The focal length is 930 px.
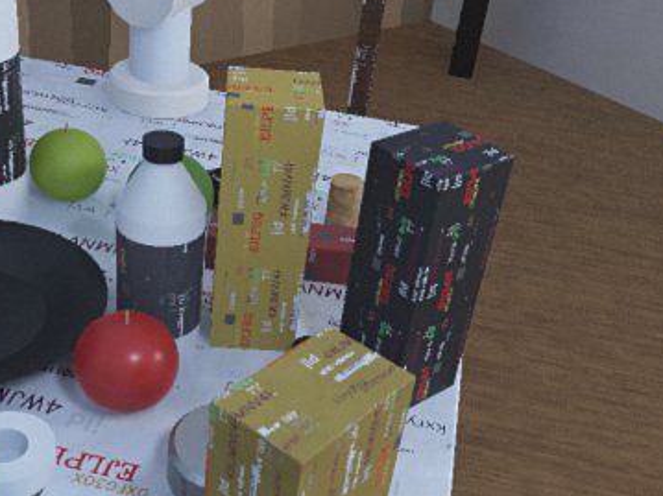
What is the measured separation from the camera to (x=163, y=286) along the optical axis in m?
0.69

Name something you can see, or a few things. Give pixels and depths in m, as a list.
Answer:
- bottle (161, 238): 0.662 m
- cylinder (344, 200): 0.889 m

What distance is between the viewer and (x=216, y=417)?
0.46 meters

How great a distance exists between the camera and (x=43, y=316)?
73.6 cm

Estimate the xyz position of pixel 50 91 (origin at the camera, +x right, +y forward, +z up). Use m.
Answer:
(-0.337, 1.112, 0.189)

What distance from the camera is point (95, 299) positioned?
2.413 feet

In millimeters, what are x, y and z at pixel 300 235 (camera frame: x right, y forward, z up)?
(-23, 686, 9)

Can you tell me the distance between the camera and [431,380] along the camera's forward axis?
0.71 metres

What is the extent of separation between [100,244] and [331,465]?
0.45 meters

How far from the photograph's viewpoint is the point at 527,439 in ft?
6.69

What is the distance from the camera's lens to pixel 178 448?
1.930 feet

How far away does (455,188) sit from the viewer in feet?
1.97
